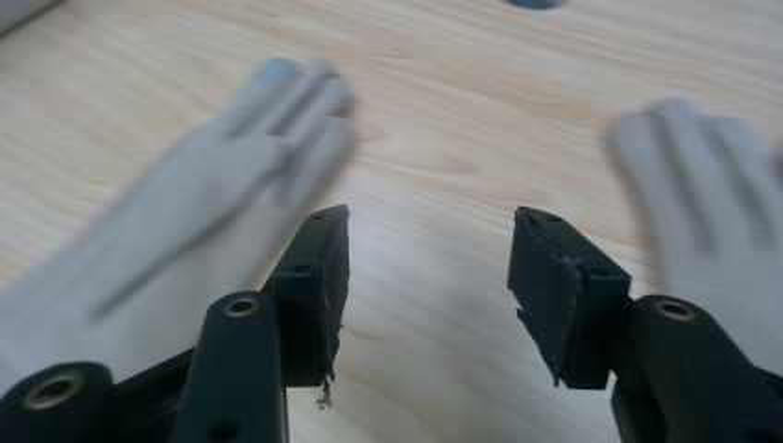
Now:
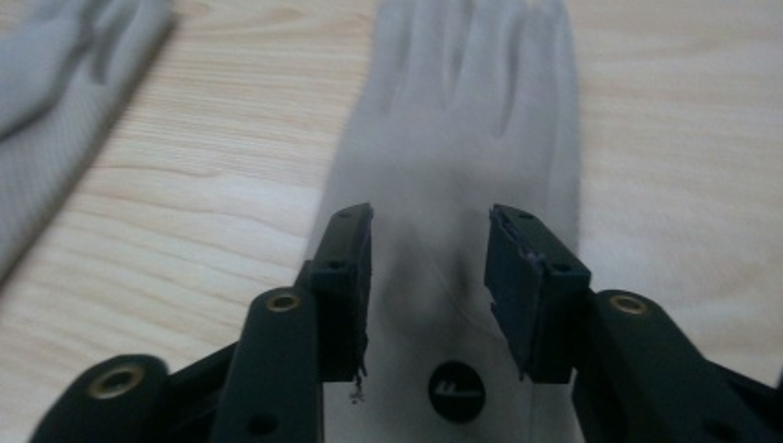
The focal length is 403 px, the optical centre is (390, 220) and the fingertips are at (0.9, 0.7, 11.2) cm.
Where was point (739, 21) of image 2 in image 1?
out of view
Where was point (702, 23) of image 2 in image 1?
out of view
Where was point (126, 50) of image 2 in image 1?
[310, 174]
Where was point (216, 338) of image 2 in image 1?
out of view
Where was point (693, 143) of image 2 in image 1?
out of view
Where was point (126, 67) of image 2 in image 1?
[307, 191]
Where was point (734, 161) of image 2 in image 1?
out of view
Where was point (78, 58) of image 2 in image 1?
[271, 178]
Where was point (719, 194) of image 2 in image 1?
out of view
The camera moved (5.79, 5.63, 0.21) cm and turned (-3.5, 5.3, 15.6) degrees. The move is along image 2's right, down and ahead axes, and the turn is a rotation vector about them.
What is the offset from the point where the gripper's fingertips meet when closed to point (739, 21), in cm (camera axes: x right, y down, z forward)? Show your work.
Same point in image 1: out of view, so can't triangulate
Depth: about 16.6 cm
Right of the camera: about 14.5 cm
Down from the camera: about -8.3 cm
From the fingertips = (right, down, depth) - fingertips = (14.5, -8.3, 16.6) - (0.9, 0.7, 11.2) = (13.6, -9.0, 5.4) cm
If I closed now, would that point be between the fingertips? no
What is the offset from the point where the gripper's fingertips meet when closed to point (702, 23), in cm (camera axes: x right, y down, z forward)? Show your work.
Same point in image 1: out of view, so can't triangulate
Depth: about 16.7 cm
Right of the camera: about 13.1 cm
Down from the camera: about -8.3 cm
From the fingertips = (right, down, depth) - fingertips = (13.1, -8.3, 16.7) - (0.9, 0.7, 11.2) = (12.2, -9.0, 5.5) cm
If I closed now, would that point be between the fingertips? no
